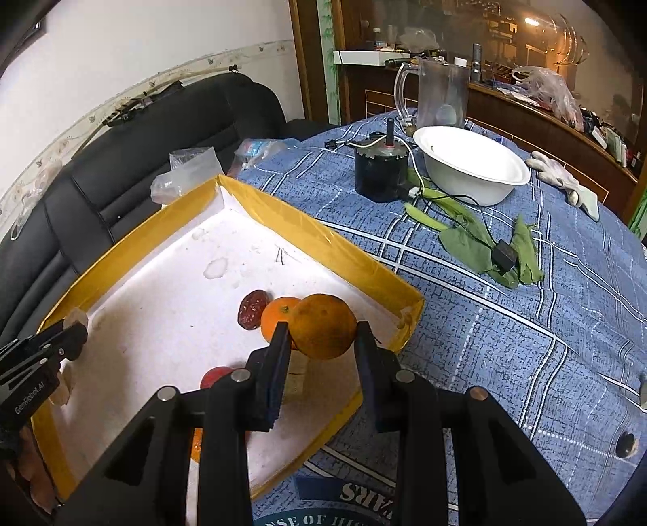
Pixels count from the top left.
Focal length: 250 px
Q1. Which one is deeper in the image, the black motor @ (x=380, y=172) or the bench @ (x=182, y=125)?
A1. The bench.

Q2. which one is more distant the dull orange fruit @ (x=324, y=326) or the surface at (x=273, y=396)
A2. The dull orange fruit @ (x=324, y=326).

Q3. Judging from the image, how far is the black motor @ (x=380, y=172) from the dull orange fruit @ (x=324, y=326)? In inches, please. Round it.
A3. 7 inches.

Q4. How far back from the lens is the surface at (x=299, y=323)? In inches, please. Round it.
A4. 4 inches.

